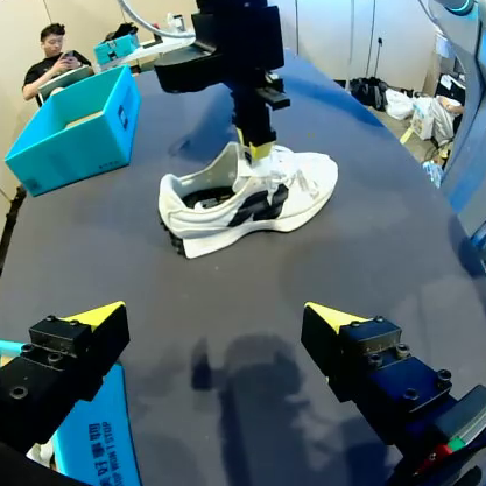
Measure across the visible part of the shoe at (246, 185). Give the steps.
Actual size ≈ 12.9 cm
Edge pixels: (235, 142), (259, 230)
Size in the image = √((259 - 235)² + (230 - 142)²) = 91 px
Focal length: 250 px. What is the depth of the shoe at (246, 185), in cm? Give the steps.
Distance from the camera = focal length × actual size / size in the image = 250 × 12.9 / 91 = 35.4 cm
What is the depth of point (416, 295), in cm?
26.2
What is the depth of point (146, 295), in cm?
33.5
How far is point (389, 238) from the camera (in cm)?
32.7
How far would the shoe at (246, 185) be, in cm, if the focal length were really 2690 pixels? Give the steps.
Distance from the camera = focal length × actual size / size in the image = 2690 × 12.9 / 91 = 381.3 cm
